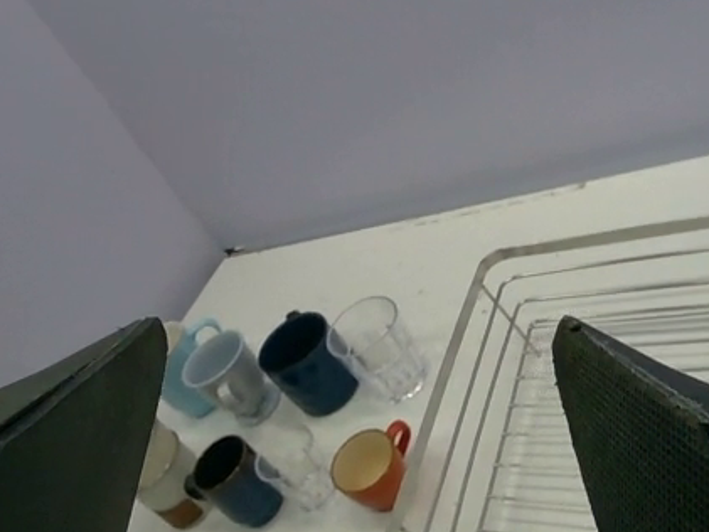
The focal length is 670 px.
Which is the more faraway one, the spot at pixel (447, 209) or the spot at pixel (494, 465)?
The spot at pixel (447, 209)
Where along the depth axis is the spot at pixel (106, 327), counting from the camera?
~104.4 centimeters
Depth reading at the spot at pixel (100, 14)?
~95.9 centimeters
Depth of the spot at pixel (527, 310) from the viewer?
~70.5 centimeters
